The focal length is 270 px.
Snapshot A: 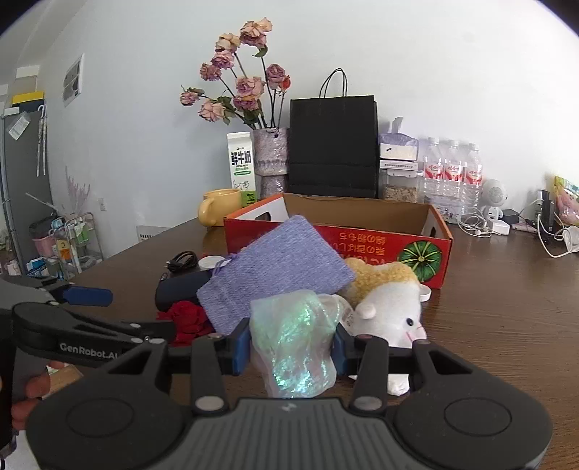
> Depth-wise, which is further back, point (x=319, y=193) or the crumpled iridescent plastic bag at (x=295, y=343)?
point (x=319, y=193)
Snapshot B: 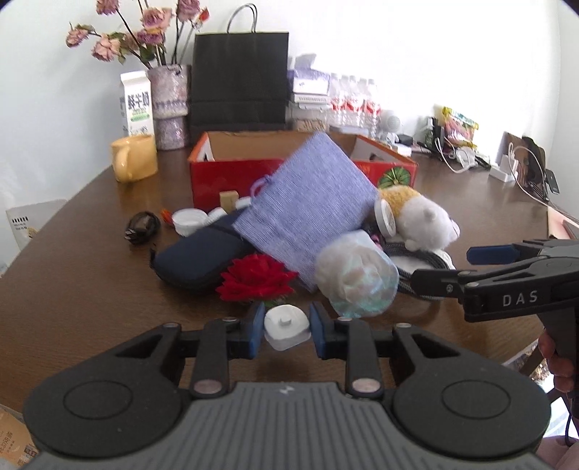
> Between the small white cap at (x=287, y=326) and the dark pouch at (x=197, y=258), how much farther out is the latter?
3.5 inches
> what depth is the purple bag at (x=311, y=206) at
9.6 inches
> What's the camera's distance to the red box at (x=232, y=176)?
12.7 inches
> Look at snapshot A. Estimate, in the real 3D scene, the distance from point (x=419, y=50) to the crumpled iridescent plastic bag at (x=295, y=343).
34.7 inches
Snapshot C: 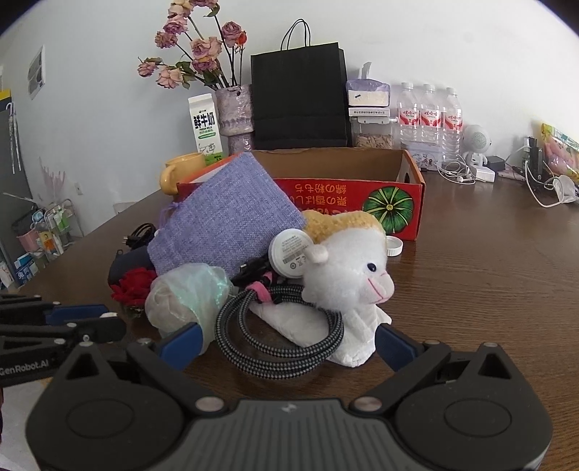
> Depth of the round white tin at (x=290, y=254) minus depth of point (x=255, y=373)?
2.5 inches
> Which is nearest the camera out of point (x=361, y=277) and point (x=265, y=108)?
point (x=361, y=277)
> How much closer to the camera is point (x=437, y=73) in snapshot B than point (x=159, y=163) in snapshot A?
13.7 inches
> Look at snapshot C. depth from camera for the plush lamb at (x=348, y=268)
6.6 inches
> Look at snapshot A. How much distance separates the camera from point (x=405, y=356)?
3.4 inches
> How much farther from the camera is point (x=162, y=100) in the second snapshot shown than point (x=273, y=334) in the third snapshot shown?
14.8 inches
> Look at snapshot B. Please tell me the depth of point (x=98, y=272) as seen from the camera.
9.1 inches
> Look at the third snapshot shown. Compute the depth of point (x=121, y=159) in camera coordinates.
40.7 inches
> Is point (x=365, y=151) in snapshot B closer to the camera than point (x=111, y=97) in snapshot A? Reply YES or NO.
YES
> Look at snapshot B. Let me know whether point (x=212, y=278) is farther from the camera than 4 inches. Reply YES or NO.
YES
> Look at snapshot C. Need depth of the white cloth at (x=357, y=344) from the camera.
6.8 inches
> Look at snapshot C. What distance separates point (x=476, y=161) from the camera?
22.4 inches
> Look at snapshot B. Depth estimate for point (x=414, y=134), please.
34.0 inches
